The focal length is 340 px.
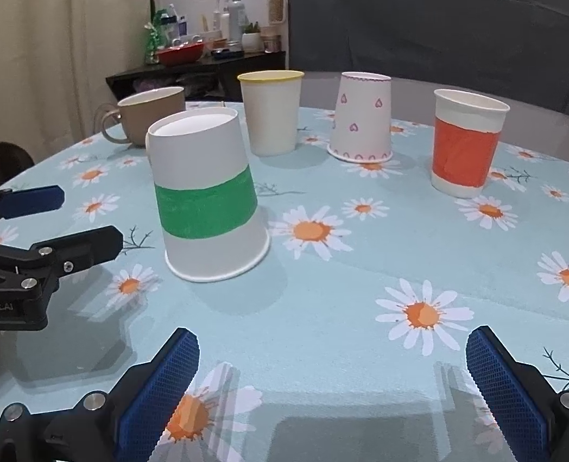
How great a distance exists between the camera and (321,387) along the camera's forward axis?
139 millimetres

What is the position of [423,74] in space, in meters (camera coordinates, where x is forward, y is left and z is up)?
(0.857, -0.401, 0.472)

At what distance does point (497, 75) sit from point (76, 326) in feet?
3.434

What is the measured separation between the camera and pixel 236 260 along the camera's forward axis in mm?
203

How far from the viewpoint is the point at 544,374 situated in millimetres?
121

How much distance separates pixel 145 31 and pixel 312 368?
1504 mm

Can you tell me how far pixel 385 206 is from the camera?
26.6 centimetres

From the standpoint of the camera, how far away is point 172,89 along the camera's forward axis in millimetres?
456

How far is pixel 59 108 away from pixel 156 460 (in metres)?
1.314

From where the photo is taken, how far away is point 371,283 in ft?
0.635

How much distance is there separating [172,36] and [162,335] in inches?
53.30

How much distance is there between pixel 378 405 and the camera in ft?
0.420

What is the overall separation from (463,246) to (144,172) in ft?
1.089

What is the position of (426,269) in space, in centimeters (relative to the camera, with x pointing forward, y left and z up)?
(20.1, -9.1, -2.4)

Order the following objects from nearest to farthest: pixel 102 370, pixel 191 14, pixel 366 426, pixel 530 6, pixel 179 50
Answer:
pixel 366 426 < pixel 102 370 < pixel 530 6 < pixel 179 50 < pixel 191 14

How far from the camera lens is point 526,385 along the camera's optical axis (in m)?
0.064

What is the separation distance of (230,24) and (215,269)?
46.09 inches

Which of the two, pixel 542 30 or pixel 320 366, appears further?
pixel 542 30

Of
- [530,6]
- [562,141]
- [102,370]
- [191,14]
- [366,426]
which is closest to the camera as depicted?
[366,426]

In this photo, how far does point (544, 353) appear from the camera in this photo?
0.132 metres

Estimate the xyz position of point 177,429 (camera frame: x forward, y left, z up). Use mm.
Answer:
(123, 50, -86)

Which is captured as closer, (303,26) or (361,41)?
(361,41)

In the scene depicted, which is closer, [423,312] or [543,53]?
[423,312]
